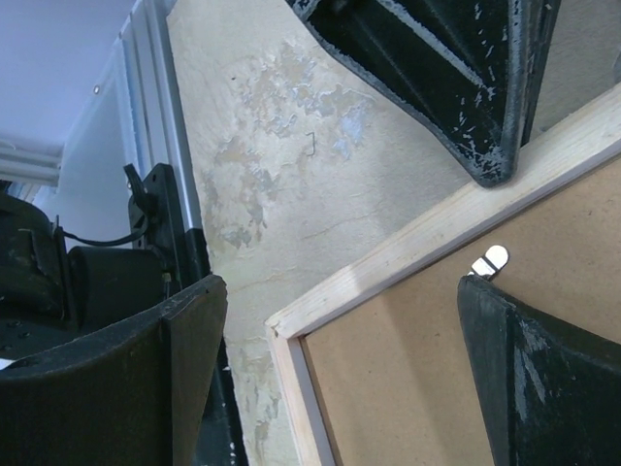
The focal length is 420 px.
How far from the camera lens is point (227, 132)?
0.302 meters

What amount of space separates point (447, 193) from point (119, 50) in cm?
42.2

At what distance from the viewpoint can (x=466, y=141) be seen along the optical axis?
128mm

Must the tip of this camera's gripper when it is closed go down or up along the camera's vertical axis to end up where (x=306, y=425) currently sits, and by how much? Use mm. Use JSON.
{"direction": "down", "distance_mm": 71}

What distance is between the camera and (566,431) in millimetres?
73

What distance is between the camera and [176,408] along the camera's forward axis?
0.353ft

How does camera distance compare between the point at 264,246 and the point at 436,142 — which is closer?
the point at 436,142

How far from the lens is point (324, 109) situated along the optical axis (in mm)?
231

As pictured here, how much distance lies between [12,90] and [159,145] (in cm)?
24.6

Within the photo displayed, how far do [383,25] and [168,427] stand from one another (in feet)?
0.392

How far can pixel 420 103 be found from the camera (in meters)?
0.127

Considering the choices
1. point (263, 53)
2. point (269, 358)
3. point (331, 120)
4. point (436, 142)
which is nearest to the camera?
point (436, 142)

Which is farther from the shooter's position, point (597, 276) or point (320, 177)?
point (320, 177)

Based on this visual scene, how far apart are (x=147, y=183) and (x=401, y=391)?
28.0 centimetres

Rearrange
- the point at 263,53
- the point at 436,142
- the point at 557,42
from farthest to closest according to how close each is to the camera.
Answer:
the point at 263,53
the point at 436,142
the point at 557,42

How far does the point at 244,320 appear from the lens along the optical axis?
27.0 cm

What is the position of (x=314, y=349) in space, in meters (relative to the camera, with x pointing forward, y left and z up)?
(0.206, -0.002, -0.057)

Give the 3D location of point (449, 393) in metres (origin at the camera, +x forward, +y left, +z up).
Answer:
(0.152, -0.052, -0.060)

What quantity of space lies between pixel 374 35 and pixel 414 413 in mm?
137

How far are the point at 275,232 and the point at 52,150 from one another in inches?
18.39

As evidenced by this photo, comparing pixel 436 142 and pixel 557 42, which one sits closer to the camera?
pixel 557 42

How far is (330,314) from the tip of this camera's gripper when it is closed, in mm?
48

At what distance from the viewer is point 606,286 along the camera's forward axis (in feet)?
0.387

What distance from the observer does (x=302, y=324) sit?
20.3cm

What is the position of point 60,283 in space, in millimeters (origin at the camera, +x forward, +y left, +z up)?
(264, 149, -31)

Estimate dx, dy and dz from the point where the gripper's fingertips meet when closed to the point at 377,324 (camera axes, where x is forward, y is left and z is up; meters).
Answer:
(0.030, -0.018, -0.022)

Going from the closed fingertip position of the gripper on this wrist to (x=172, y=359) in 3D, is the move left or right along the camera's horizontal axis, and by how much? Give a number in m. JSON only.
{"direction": "left", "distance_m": 0.045}
